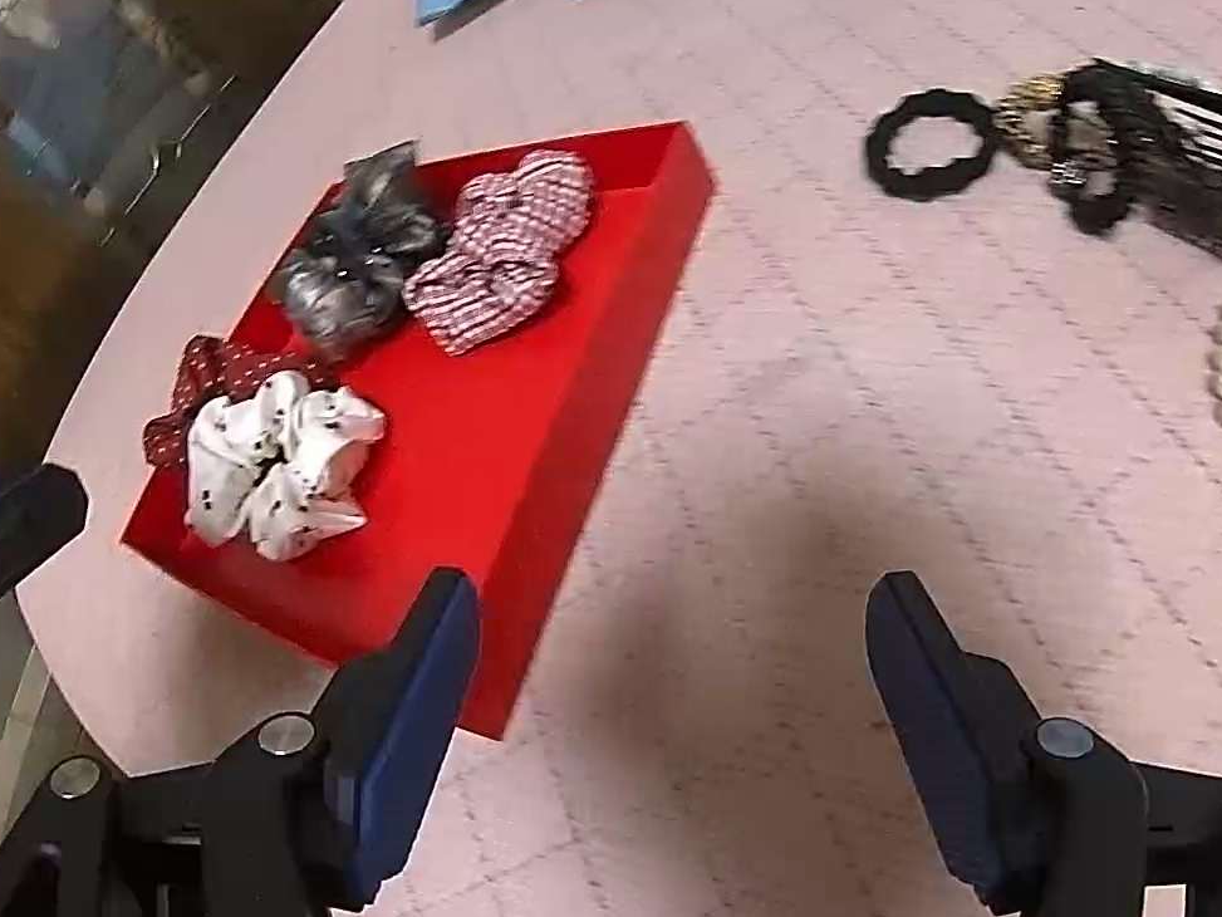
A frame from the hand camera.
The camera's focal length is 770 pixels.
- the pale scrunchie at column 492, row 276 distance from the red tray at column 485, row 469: 0.077 m
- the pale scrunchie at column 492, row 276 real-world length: 0.097 m
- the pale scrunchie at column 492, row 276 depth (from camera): 0.299 m
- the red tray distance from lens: 0.276 m
